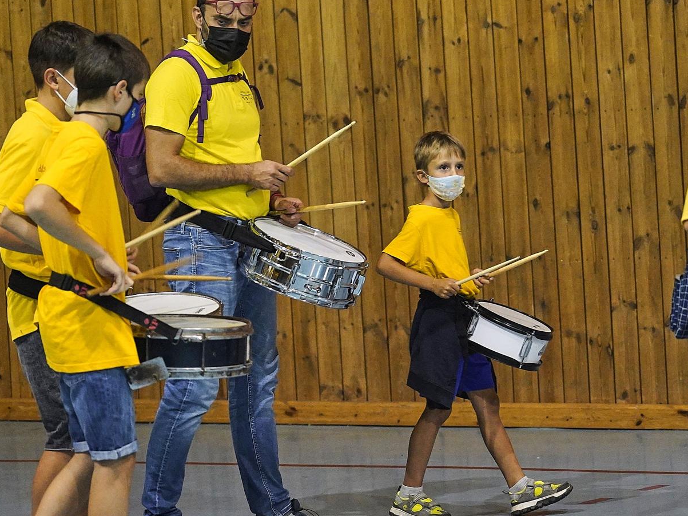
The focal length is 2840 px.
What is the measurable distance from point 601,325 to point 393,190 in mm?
1535

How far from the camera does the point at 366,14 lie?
16241 millimetres

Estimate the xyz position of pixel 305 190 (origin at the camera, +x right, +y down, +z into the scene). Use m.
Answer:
(-0.23, -0.39, 16.59)

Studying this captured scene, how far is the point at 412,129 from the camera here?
16138 millimetres

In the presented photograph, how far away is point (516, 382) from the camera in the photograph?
15868 mm

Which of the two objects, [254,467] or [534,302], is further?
[534,302]

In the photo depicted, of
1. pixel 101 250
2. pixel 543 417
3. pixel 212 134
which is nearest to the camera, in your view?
pixel 101 250

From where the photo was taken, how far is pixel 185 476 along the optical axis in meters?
13.0

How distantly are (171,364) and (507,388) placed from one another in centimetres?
813

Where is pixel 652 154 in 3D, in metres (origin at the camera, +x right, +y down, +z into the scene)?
(1.65, -0.56, 15.19)

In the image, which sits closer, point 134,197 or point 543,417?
point 134,197

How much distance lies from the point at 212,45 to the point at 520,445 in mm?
5168

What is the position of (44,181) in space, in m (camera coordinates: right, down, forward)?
(-0.77, -0.20, 7.38)

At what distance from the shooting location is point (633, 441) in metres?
14.5

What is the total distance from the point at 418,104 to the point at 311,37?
0.84 meters

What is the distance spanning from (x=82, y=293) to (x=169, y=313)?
127 centimetres

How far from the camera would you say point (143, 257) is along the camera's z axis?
17.2m

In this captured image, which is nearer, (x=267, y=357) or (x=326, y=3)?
(x=267, y=357)

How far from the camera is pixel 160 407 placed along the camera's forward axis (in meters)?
9.86

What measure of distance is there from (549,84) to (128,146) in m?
5.83

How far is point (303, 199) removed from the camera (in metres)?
16.7

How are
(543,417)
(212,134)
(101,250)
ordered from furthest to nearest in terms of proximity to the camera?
(543,417) → (212,134) → (101,250)

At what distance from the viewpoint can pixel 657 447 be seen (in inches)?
554
